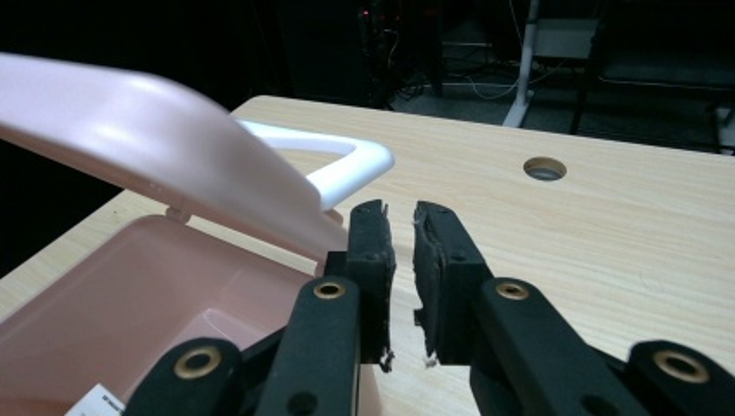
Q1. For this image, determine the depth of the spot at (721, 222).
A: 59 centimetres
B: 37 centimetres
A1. B

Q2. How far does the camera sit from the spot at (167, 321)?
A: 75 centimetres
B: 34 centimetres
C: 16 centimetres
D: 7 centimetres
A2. B

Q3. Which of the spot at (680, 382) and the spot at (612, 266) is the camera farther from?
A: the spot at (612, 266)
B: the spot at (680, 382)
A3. A

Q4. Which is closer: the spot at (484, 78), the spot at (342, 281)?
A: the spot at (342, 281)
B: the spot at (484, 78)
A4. A

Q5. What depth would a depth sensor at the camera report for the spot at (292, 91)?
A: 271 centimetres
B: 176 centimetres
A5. B

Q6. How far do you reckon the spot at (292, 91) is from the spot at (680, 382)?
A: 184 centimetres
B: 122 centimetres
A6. A

